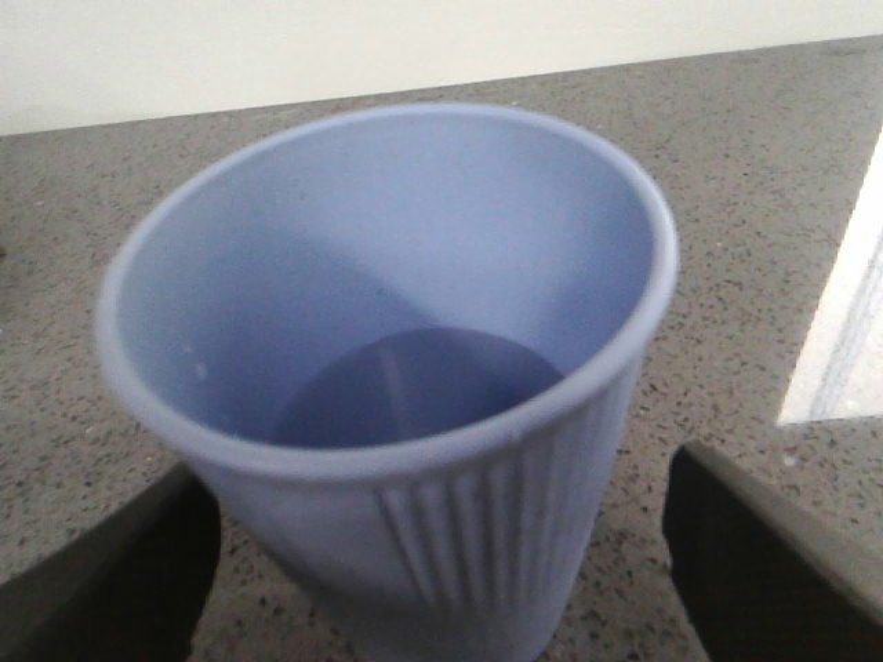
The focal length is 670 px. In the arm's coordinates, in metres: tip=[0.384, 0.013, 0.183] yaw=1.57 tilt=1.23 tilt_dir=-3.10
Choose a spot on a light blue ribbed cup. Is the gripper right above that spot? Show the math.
Light blue ribbed cup: at (356, 228)
Spot straight below the gripper: (487, 654)
Offset right in the image ~ -0.014 m
Offset up in the image ~ 0.047 m
Image right, in the arm's axes = (cos(yaw), sin(yaw)) = (cos(1.57), sin(1.57)) = (0.001, 1.000)
Image up, in the arm's axes = (-sin(yaw), cos(yaw)) = (-1.000, 0.001)
Move = offset right * image right + offset up * image up = -0.014 * (0.001, 1.000) + 0.047 * (-1.000, 0.001) = (-0.047, -0.014) m
Goal = tip + move = (0.384, 0.013) + (-0.047, -0.014) = (0.337, -0.001) m
Distance to move = sqrt((-0.047)**2 + (-0.014)**2) = 0.049 m
Lined up (within 0.02 m)? 0.049 >= 0.02, so no
